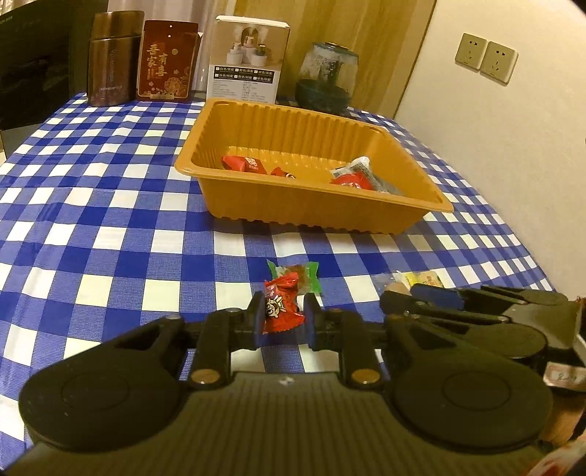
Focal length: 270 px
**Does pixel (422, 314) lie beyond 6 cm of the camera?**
yes

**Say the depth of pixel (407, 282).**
around 24.3 cm

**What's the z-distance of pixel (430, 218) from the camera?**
around 34.8 cm

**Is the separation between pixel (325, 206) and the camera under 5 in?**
no

